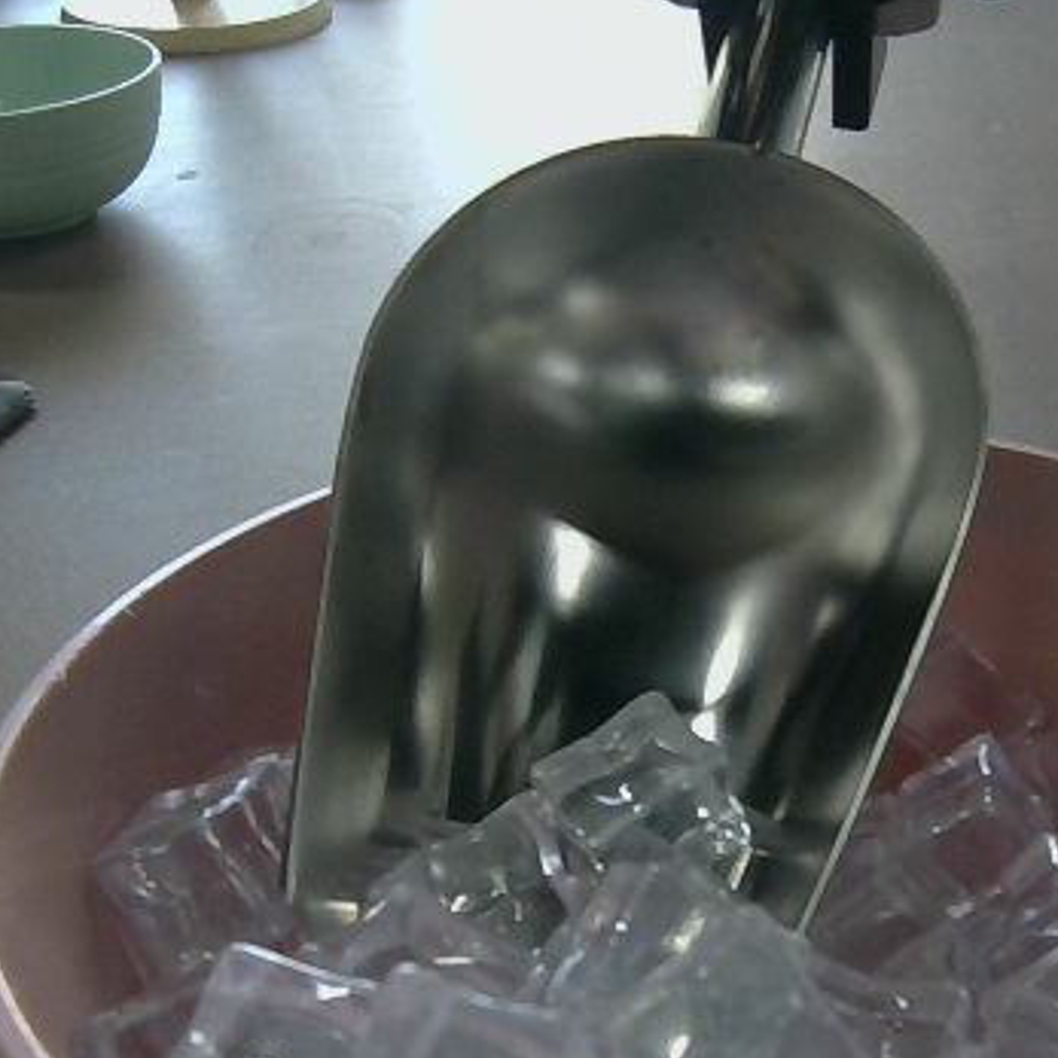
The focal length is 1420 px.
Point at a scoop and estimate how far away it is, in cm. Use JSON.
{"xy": [660, 449], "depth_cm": 23.6}
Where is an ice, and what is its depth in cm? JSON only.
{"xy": [187, 876], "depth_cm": 21.0}
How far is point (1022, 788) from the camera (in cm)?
24.3
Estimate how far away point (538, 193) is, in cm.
23.0
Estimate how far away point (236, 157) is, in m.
0.648
